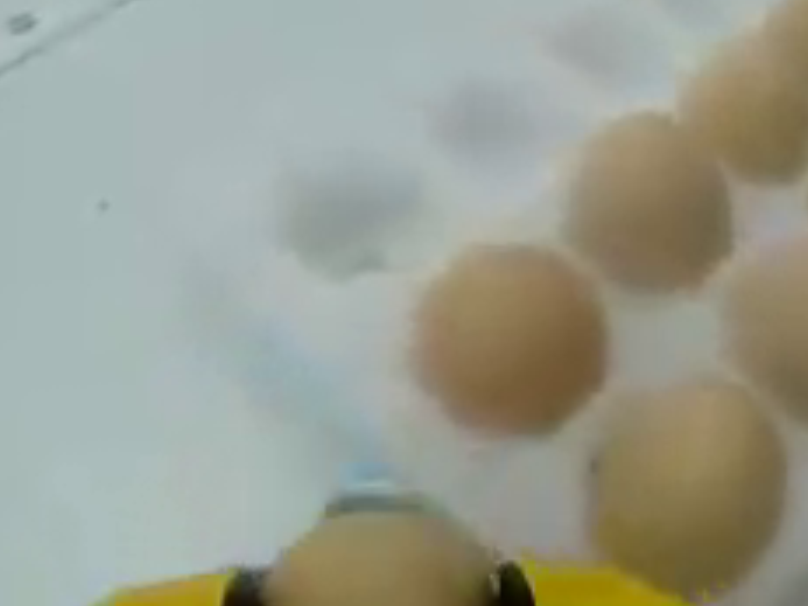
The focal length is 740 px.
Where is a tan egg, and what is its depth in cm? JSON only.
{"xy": [505, 348], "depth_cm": 14.6}
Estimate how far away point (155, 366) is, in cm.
20.1
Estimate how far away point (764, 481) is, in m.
0.13
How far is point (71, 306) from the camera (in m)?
0.22
